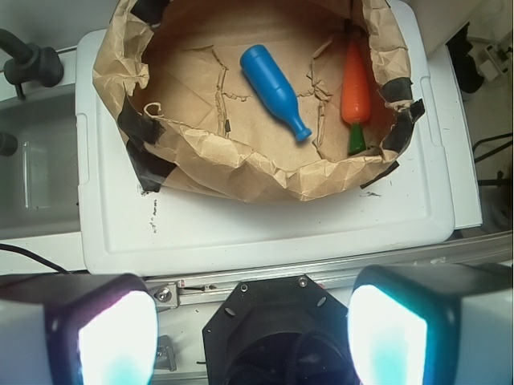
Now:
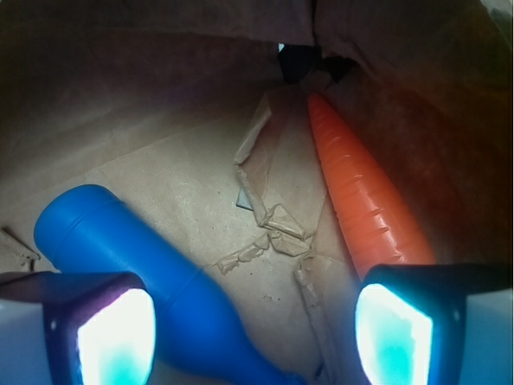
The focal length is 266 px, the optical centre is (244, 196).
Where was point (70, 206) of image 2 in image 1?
[256, 51]
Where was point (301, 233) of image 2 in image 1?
[326, 92]
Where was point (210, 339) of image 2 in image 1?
[287, 103]
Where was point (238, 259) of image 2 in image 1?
[300, 94]
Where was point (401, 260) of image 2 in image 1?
[357, 105]
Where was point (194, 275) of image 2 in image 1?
[288, 85]
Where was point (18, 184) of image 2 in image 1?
[225, 39]
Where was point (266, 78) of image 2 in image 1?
[337, 28]
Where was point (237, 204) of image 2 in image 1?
[306, 75]
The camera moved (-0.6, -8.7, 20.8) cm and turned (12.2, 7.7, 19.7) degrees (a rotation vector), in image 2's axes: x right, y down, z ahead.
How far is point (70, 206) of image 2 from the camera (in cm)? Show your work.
Match in image 1: (256, 51)
Lens distortion: too large to triangulate
Depth ≈ 9.2 cm
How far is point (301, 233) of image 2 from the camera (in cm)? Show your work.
Match in image 1: (326, 92)
Lens distortion: small
Corrected for the turn = (326, 92) rotated by (-12.2, -7.7, -19.7) degrees = (258, 140)
Parallax in y = 140 - 233 = -93 px
Pixels from centre = 140 - 196 = -56 px
Depth = (focal length * move down - pixels from centre * move ahead) / parallax = (266 * (-8.7) - (-56) * 20.8) / (-93) = (-2314.2 - (-1164.8)) / (-93) = -1149.4 / (-93) = 12.4 cm
